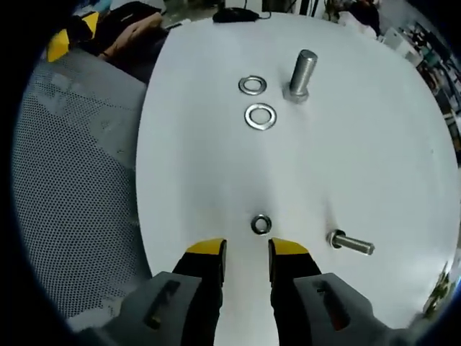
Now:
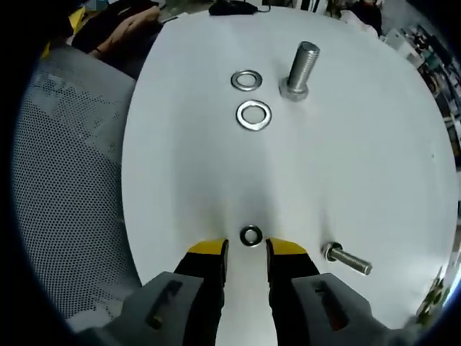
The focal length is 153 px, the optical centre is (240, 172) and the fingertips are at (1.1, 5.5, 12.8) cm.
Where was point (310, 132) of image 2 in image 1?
[312, 131]
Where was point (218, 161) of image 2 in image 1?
[228, 159]
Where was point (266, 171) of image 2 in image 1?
[272, 168]
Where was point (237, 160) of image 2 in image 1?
[245, 158]
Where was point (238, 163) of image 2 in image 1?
[247, 160]
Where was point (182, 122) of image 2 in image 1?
[194, 123]
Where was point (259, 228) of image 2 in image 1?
[269, 218]
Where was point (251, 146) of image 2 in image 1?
[257, 145]
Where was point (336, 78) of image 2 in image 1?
[334, 81]
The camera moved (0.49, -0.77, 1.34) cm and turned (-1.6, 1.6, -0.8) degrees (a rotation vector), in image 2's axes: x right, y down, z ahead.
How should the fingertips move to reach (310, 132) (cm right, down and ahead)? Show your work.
Match in image 1: (312, 131)
Lens distortion: small
Without the rotation = (312, 131) rotated by (1.6, -1.6, 0.8) degrees = (308, 128)
Parallax in y = 128 − 132 = -4 px, too small to triangulate
Depth ≈ 14.3 cm
Right of the camera ≈ 7.3 cm
Down from the camera ≈ -4.2 cm
Offset = (right, down, depth) − fingertips = (7.3, -4.2, 14.3) − (1.1, 5.5, 12.8) = (6.2, -9.7, 1.5) cm
Would the fingertips close on that exact spot? no
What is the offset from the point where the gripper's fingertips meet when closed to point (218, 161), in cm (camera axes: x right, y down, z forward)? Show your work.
Match in image 1: (228, 159)
Lens distortion: small
Without the rotation = (228, 159) rotated by (1.6, -1.6, 0.8) degrees = (224, 154)
Parallax in y = 154 − 161 = -7 px, too small to triangulate
Depth ≈ 14.0 cm
Right of the camera = (x − centre x) × depth / focal length = (218 − 240) × 14.0 / 153 = -2.0 cm
Down from the camera = (y − centre y) × depth / focal length = (161 − 172) × 14.0 / 153 = -1.0 cm
Offset = (right, down, depth) − fingertips = (-2.0, -1.0, 14.0) − (1.1, 5.5, 12.8) = (-3.1, -6.5, 1.2) cm
Would the fingertips close on that exact spot? no
